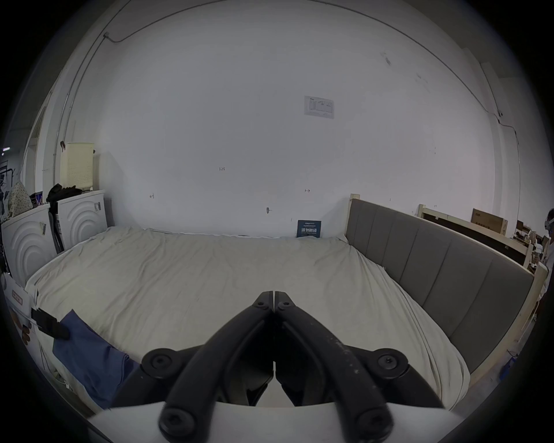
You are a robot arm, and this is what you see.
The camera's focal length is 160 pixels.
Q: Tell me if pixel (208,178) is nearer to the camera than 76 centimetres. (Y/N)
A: N
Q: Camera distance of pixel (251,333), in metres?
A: 0.065 metres
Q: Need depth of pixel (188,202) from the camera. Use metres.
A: 1.111 metres
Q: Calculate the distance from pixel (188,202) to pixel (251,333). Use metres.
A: 1.248 metres
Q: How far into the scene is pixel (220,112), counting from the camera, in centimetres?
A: 95.6 centimetres
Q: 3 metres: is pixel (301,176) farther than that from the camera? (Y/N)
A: N
